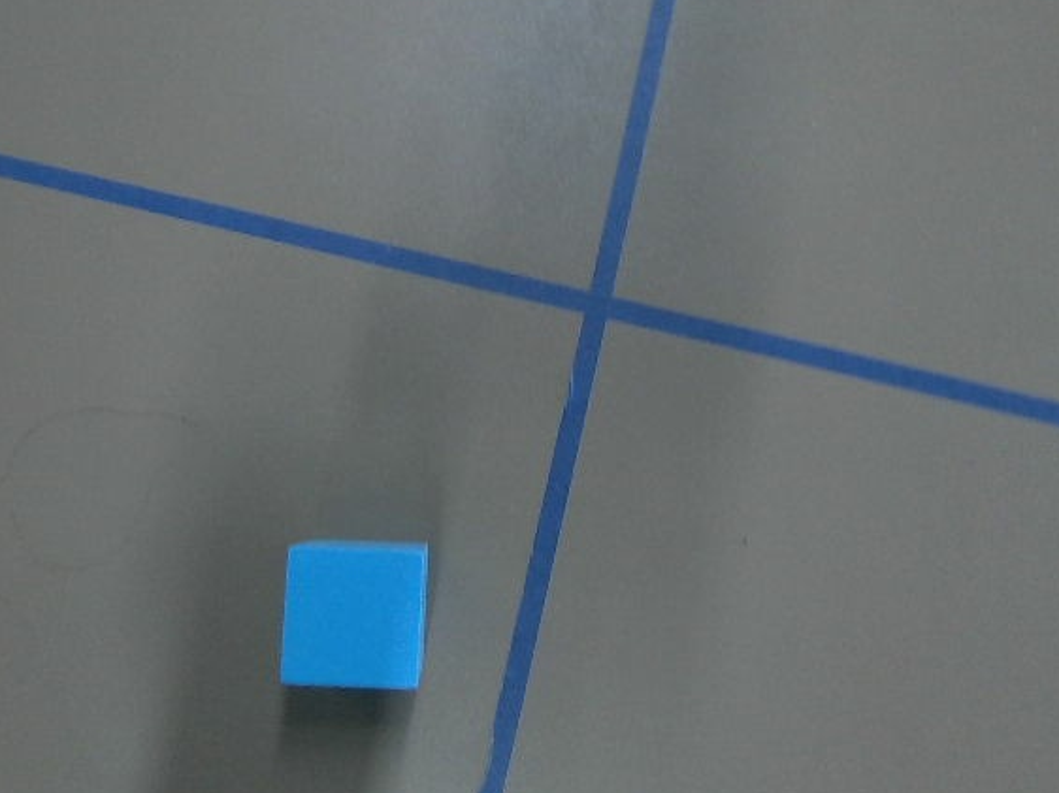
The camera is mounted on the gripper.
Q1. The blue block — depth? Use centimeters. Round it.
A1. 32 centimeters

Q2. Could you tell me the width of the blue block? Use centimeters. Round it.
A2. 5 centimeters

